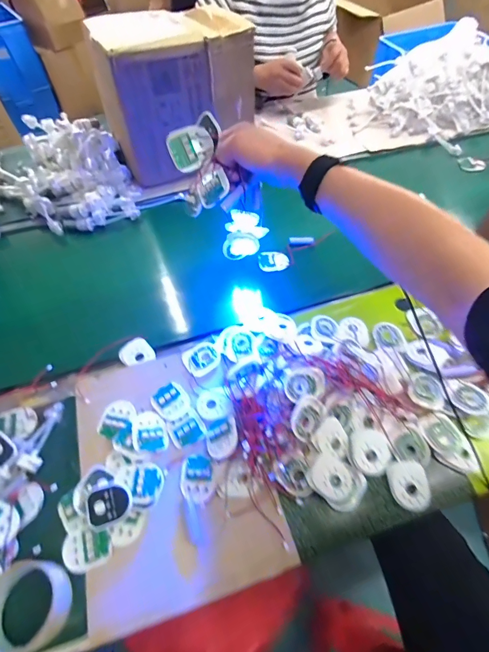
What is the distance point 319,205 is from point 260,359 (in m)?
0.239

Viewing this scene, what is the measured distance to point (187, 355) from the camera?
57.9cm

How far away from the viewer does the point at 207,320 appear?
0.978m

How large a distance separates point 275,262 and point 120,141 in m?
0.485

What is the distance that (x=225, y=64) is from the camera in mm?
739

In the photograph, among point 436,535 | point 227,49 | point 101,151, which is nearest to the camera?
point 436,535

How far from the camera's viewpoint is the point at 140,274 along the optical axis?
888mm

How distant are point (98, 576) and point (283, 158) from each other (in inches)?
21.82

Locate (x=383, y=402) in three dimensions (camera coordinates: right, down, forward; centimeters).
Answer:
(19.7, 10.8, 50.3)

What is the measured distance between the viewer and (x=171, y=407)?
0.529 meters

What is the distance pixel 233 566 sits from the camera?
0.427 metres

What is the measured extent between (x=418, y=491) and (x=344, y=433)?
113mm

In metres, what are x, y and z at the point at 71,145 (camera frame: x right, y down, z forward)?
(-0.392, -0.410, 0.805)

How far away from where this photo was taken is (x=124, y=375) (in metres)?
0.572

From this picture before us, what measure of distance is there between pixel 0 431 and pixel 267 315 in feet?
1.441

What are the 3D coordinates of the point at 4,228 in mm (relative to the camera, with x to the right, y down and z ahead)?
(-524, -213, 775)

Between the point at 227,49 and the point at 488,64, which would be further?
the point at 488,64

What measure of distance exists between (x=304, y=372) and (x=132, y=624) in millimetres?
355

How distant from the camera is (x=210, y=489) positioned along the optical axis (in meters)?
0.471

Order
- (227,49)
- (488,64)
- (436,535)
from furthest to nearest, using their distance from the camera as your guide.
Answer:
(488,64)
(227,49)
(436,535)

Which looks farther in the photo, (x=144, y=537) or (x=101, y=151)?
(x=101, y=151)

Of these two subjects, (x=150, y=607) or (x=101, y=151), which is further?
(x=101, y=151)

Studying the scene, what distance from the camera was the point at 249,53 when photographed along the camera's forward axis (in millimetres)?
759
